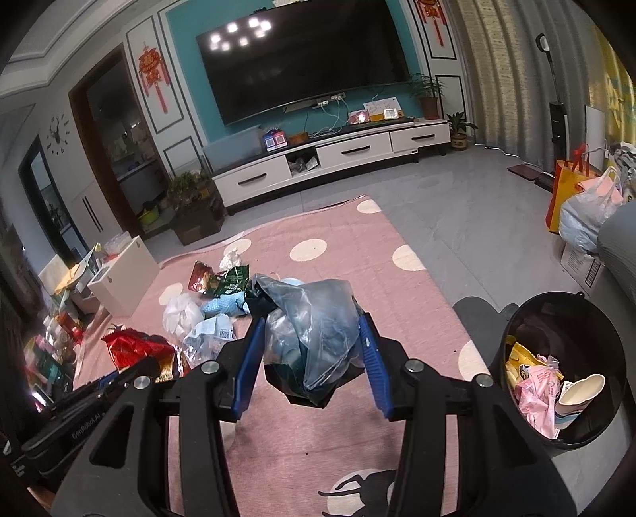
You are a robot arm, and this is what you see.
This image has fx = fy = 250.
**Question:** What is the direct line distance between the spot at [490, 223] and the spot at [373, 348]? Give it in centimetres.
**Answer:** 128.9

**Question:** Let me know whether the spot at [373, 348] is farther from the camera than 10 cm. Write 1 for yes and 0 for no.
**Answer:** 0

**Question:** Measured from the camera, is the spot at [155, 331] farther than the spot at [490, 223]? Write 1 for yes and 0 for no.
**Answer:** 0

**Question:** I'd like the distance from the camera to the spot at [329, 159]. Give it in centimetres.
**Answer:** 182.1

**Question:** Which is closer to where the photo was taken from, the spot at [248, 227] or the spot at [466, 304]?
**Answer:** spot at [466, 304]

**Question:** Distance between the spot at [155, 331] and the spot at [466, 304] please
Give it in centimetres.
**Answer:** 65.9

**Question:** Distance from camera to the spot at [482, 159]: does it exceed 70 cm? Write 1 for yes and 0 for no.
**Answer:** 1

